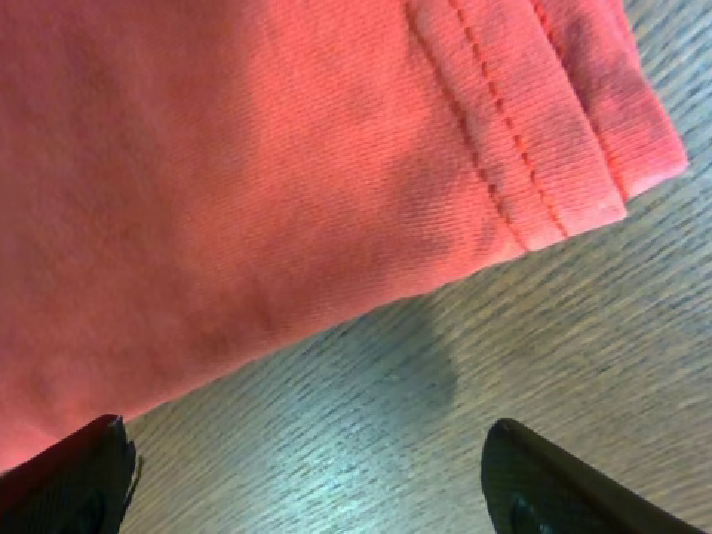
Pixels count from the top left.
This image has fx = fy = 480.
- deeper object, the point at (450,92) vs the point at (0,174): The point at (0,174)
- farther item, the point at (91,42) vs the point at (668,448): The point at (668,448)
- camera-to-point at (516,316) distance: 10.1 centimeters
